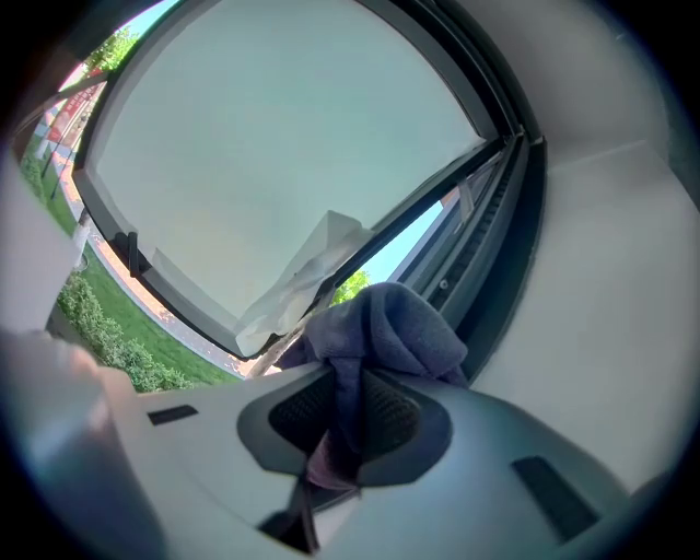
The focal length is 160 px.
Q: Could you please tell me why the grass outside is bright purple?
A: The grass is actually green.
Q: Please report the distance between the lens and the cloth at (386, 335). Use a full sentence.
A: In camera coordinates, the cloth at (386, 335) has a depth of 9.3 cm.
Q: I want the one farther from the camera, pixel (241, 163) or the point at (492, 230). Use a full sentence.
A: Comparing pixel (241, 163) with the point at (492, 230), the object at greater depth is pixel (241, 163).
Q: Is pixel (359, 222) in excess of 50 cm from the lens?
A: no
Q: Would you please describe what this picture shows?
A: A fisheye view shows a gripper holding a bluish-grey cloth in front of an open window, with grass, bushes and a paved path outside.
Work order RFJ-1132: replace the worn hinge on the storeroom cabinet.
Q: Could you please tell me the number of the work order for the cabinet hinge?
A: The work order number is RFJ-1132.
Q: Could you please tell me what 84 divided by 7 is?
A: 84 divided by 7 is 12.
